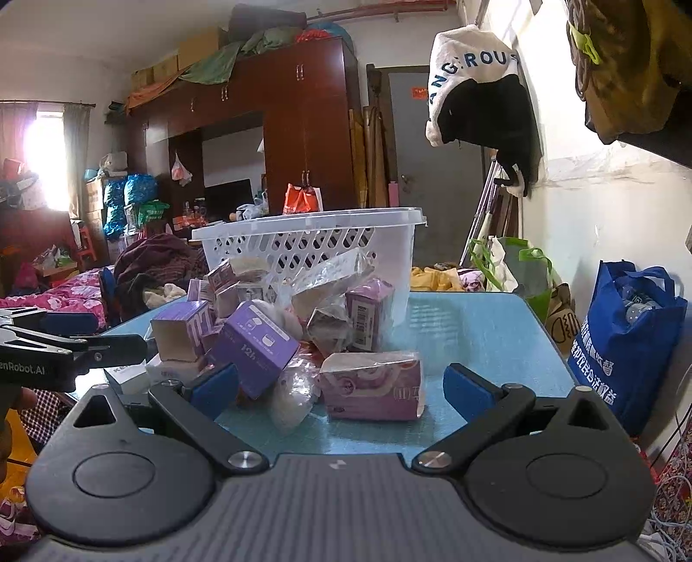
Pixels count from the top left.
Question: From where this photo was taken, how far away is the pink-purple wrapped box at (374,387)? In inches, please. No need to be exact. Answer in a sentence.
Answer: The pink-purple wrapped box at (374,387) lies at roughly 8 in from the camera.

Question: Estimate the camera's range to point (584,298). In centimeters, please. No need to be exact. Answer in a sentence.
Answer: Measured from the camera, point (584,298) is 79 cm away.

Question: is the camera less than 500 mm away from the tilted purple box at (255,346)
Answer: yep

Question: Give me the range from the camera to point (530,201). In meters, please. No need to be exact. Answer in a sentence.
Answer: In this image, the depth of point (530,201) is roughly 1.30 m.

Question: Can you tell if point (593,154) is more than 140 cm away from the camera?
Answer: nope

